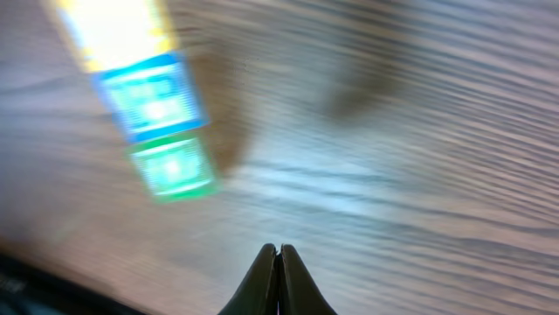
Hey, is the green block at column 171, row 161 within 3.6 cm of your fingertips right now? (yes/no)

no

